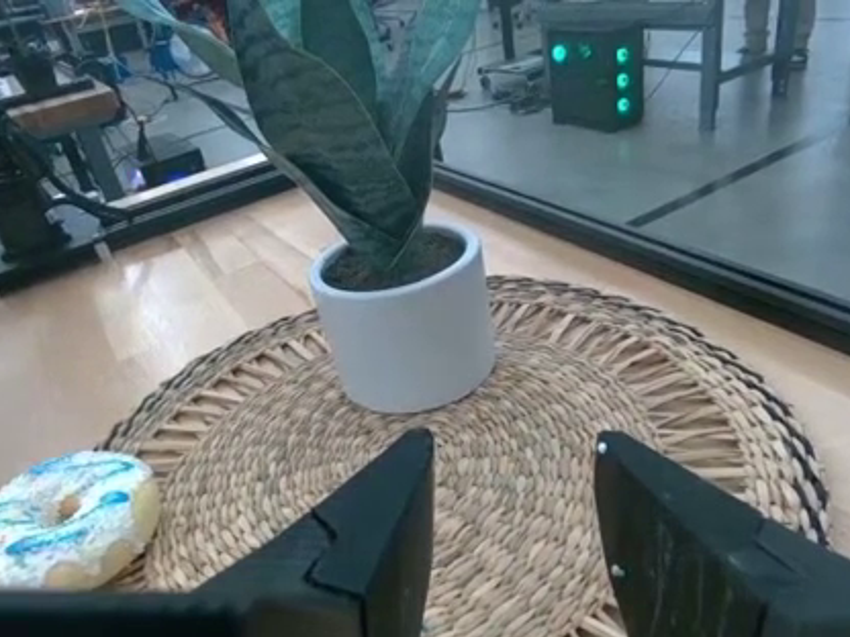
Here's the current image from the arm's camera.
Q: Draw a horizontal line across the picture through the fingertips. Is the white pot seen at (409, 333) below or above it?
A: The white pot seen at (409, 333) appears above the fingertips in the picture.
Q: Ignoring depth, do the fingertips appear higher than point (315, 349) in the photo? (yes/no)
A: No.
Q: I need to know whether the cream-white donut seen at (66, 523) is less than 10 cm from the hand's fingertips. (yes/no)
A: no
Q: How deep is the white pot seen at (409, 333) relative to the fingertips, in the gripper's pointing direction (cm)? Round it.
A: That'd be 23 cm.
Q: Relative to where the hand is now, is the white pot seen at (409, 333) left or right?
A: Left, I think.
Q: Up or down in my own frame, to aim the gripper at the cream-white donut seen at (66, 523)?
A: Move down.
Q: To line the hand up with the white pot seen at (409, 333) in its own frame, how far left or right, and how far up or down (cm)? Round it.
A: It's 3 cm left and 5 cm down.
